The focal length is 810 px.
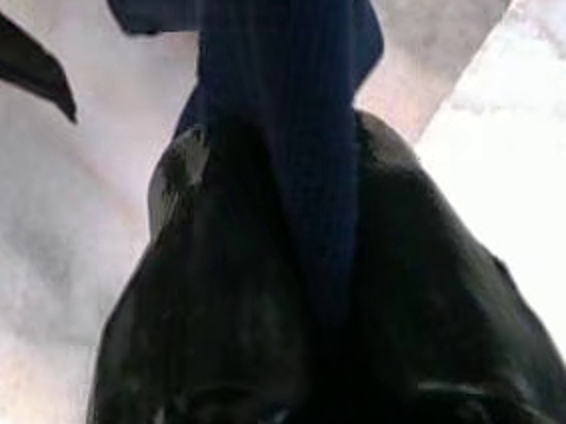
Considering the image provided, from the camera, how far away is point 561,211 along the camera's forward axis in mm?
710

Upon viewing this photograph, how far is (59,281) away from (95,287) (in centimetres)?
3.0

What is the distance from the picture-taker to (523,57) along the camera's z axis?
71.2 centimetres

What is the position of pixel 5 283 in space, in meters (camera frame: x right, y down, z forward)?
(-0.229, 0.059, 0.661)

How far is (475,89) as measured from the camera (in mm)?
707

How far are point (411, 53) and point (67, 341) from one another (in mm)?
373

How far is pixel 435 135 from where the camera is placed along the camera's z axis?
702mm

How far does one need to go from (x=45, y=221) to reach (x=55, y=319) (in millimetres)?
80

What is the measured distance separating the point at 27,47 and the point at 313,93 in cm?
23.5

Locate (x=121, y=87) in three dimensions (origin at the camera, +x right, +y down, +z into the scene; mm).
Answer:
(-137, -106, 677)

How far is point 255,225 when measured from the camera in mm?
63

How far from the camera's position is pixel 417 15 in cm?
70.5

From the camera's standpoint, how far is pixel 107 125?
675mm

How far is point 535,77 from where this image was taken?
712 millimetres

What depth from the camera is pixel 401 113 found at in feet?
2.296

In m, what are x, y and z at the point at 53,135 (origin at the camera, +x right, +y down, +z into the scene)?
(-0.193, -0.064, 0.671)
